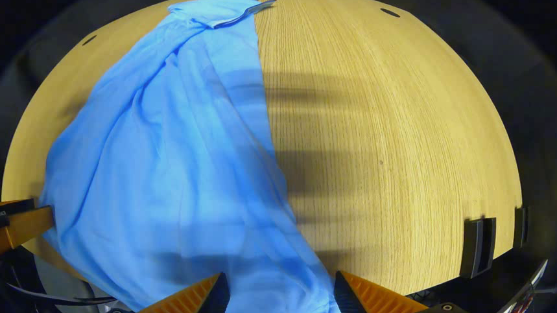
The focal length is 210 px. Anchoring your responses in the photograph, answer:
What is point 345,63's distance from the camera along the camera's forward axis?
22.2 cm

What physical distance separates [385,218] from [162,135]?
211 millimetres

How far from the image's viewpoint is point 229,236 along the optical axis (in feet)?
0.46

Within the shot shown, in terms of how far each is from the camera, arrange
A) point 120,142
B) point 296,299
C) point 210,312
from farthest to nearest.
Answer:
point 120,142 > point 296,299 > point 210,312

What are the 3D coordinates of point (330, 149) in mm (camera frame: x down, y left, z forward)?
(-8, -45, 176)

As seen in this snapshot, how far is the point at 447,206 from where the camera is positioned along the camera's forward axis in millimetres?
160

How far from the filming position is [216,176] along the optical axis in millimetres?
152

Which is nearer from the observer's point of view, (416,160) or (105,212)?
(105,212)

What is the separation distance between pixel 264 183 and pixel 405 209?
13.0 centimetres

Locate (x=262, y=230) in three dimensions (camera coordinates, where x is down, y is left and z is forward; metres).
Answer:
(0.060, 0.011, 0.140)

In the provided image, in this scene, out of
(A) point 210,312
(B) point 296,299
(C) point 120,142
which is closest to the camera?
(A) point 210,312

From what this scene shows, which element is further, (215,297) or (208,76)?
(208,76)

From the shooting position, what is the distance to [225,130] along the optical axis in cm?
16.3

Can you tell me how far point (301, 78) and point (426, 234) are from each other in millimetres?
220

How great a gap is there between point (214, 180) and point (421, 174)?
0.19 m

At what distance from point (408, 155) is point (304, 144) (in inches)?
4.19

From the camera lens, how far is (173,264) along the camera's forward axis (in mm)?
130

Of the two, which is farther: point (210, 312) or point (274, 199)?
point (274, 199)

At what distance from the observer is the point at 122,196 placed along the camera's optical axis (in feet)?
0.48

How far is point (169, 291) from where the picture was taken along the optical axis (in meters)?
0.12

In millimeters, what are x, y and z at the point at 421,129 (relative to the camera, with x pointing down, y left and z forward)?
(-42, -158, 190)

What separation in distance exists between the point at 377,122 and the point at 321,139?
0.07 metres

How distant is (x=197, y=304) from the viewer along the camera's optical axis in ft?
0.27
